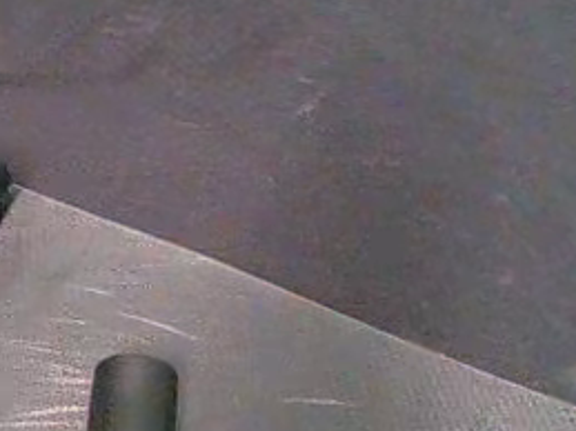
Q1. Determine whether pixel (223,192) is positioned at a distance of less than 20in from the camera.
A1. yep

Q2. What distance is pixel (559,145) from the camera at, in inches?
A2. 11in

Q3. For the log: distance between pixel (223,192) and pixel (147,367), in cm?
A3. 7cm

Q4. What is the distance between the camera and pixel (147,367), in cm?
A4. 19cm

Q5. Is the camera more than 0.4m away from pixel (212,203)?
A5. nope

